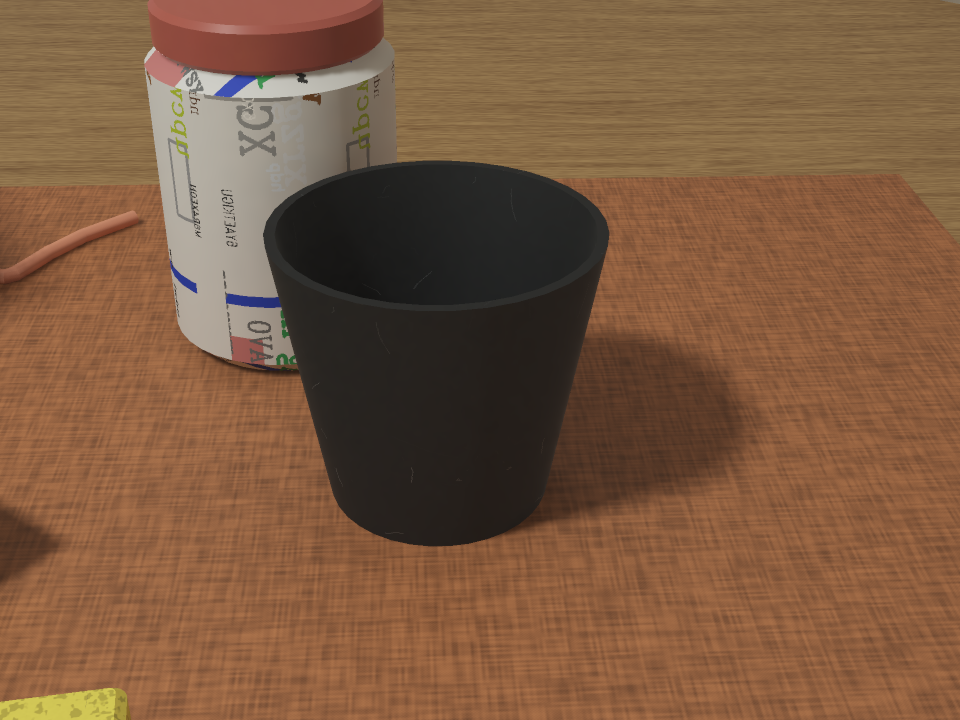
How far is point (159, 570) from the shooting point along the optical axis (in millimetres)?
348

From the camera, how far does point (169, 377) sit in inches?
16.98

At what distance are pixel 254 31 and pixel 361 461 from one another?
0.427ft

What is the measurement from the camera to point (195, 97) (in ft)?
1.26

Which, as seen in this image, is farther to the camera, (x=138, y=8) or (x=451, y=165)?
(x=138, y=8)

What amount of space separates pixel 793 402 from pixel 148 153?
2068 mm

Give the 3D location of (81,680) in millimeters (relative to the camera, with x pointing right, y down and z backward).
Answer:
(-97, 78, -313)

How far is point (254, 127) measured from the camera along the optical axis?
384 millimetres

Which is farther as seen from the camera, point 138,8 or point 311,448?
point 138,8

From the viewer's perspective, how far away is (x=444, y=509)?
348mm

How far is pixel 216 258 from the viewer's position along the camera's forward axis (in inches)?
16.17

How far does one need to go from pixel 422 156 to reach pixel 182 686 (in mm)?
2065

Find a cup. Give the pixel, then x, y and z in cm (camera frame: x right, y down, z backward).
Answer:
(437, 378), at (-1.0, 0.5, -31.7)

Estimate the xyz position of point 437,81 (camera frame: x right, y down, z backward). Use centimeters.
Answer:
(-8.8, -57.9, -267.3)

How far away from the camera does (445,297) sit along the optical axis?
39.3 centimetres

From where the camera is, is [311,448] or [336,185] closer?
[336,185]

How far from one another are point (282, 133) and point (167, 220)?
6.2 centimetres

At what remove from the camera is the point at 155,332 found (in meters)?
0.46
